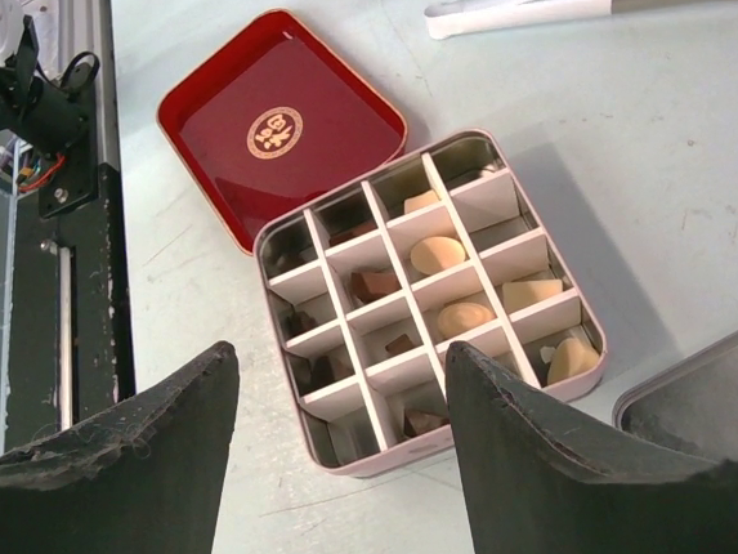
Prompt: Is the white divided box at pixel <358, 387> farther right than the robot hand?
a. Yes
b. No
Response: a

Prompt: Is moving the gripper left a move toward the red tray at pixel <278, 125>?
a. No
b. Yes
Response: b

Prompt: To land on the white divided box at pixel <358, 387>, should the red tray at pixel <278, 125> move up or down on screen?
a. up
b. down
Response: b

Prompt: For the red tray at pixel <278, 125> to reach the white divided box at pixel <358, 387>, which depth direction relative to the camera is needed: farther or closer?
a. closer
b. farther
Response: a

